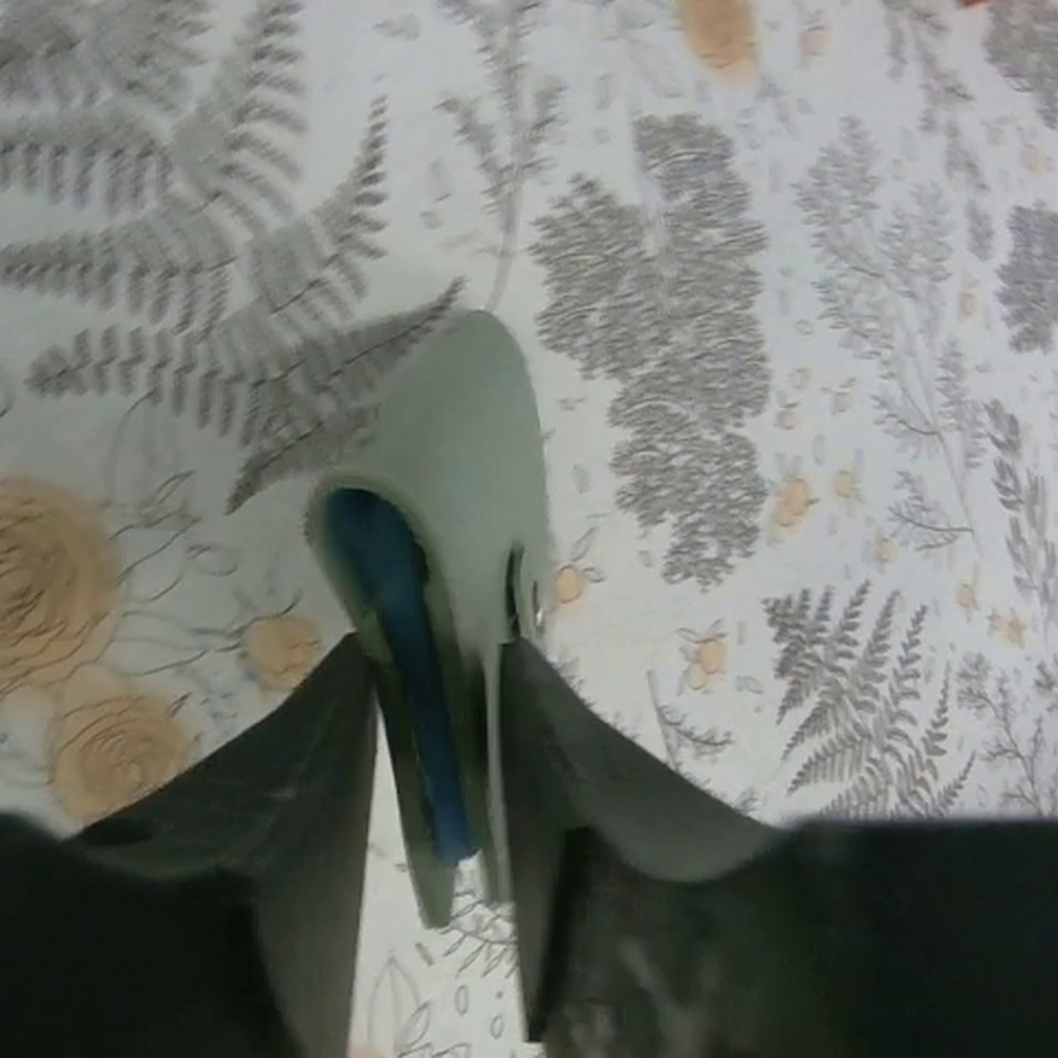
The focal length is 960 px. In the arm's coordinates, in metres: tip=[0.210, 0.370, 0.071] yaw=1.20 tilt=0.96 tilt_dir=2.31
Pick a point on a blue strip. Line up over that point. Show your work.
Blue strip: pixel (406, 640)
Where the gripper would land: (436, 656)
Offset right in the picture ≈ -0.013 m
Offset up in the picture ≈ 0.006 m
Picture right, in the arm's axes = (cos(yaw), sin(yaw)) = (cos(1.20), sin(1.20)) = (0.362, 0.932)
Picture up, in the arm's axes = (-sin(yaw), cos(yaw)) = (-0.932, 0.362)
Move = offset right * picture right + offset up * picture up = -0.013 * (0.362, 0.932) + 0.006 * (-0.932, 0.362) = (-0.010, -0.010) m
Target = tip + move = (0.210, 0.370) + (-0.010, -0.010) = (0.200, 0.360) m
Distance to move = sqrt((-0.010)^2 + (-0.010)^2) = 0.014 m
Already lined up (within 0.02 m)? 0.014 < 0.02, so yes
